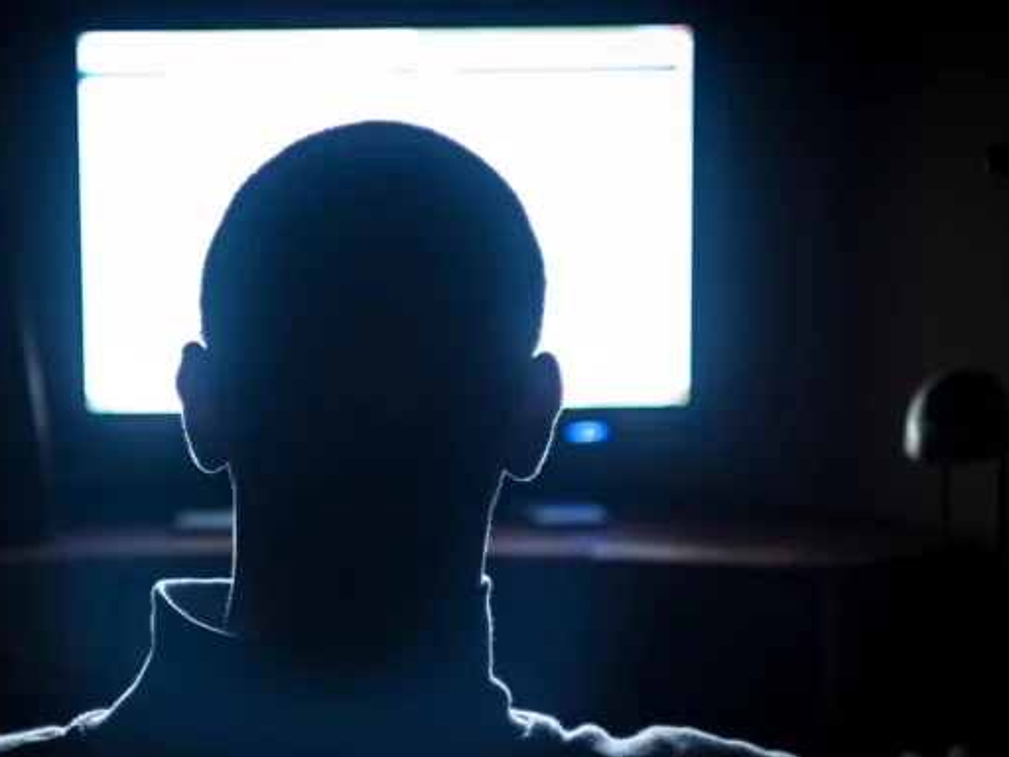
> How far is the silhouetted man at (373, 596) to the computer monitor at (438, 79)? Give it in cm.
90.1
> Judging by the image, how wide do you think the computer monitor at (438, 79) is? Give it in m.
0.498
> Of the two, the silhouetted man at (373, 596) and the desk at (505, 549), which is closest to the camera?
silhouetted man
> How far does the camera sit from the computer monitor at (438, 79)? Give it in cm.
202.9
